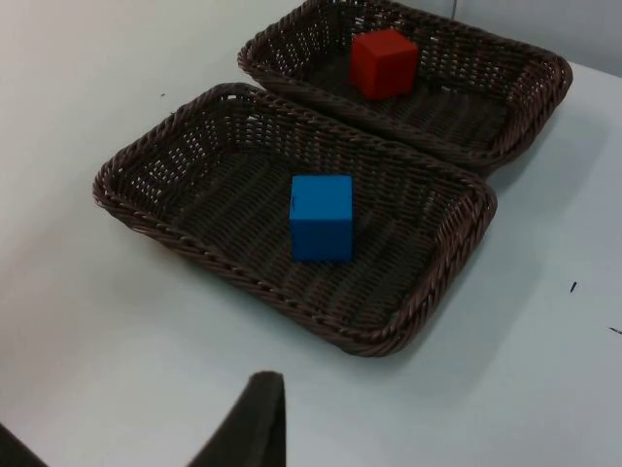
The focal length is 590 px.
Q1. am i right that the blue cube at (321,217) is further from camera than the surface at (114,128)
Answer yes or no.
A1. No.

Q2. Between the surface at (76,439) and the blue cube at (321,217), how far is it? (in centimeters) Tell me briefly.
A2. distance from the blue cube at (321,217) to the surface at (76,439) is roughly 23.1 cm

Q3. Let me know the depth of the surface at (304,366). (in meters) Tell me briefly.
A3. The range from the camera to the surface at (304,366) is 0.435 m.

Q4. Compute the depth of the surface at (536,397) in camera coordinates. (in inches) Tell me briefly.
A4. The depth of the surface at (536,397) is 16.4 in.

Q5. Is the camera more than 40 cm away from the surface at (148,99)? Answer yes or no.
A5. Yes.

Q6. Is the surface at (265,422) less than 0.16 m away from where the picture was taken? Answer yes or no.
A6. Yes.

